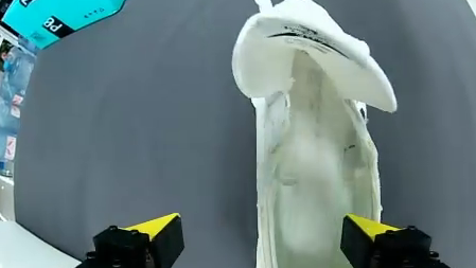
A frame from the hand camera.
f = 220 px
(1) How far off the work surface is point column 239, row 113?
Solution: 0.0 cm
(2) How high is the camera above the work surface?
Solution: 21.7 cm
